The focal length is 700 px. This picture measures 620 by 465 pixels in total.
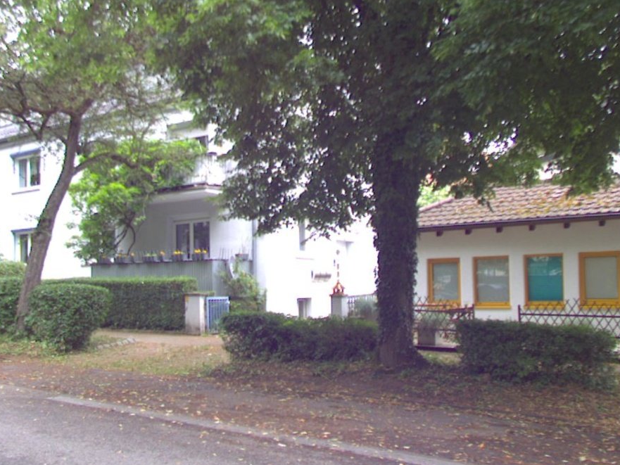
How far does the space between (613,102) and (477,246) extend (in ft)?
21.0

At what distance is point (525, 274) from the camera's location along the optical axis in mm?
16396

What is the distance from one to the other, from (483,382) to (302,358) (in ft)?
9.57

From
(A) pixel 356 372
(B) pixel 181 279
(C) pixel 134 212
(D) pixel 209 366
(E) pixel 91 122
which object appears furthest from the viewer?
(C) pixel 134 212

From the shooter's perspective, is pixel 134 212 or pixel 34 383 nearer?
pixel 34 383

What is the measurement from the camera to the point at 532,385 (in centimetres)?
885

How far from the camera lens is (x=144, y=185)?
20.5 m

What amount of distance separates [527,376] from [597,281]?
7786mm

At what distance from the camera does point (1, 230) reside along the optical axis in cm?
2665

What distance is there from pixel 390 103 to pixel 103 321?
8.60 meters

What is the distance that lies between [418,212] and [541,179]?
4.86 m

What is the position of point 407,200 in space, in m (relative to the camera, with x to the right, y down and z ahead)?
(1.33, -0.41, 9.88)

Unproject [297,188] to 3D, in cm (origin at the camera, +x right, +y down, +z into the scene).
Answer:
(-25, -75, 1239)

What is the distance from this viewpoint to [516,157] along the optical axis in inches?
513

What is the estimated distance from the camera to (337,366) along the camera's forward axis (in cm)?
1025

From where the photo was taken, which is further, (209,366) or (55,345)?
(55,345)

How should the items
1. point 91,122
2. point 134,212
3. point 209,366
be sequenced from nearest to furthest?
point 209,366, point 91,122, point 134,212

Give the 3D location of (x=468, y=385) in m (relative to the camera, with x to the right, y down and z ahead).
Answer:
(1.96, 1.87, 8.93)

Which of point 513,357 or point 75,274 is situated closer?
point 513,357

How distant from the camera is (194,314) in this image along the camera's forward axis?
57.3ft

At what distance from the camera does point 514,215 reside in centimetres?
1658

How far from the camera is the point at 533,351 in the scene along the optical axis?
8.99m

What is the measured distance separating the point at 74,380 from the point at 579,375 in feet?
23.2
